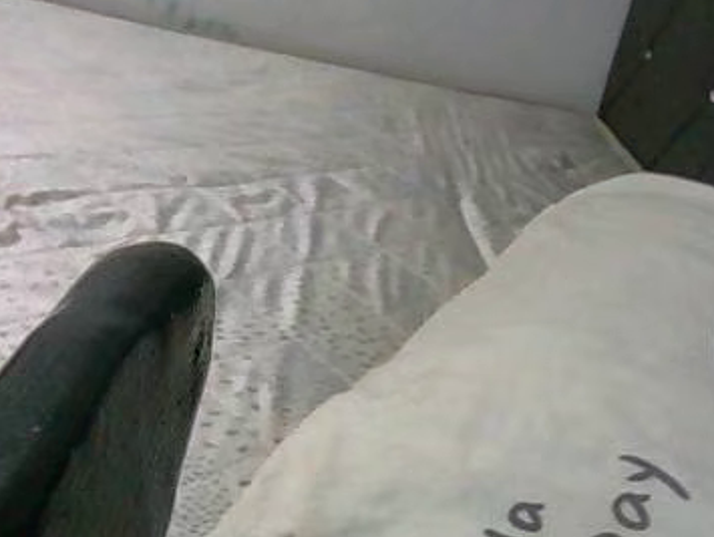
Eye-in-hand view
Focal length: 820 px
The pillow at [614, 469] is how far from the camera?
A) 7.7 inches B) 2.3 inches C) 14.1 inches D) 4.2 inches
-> C) 14.1 inches
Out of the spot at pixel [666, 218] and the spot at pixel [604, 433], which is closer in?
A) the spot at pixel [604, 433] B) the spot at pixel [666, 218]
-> A) the spot at pixel [604, 433]
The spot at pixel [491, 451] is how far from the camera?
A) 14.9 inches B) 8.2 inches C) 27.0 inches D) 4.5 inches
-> A) 14.9 inches
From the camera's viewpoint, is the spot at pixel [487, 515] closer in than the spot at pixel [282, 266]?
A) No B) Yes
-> B) Yes
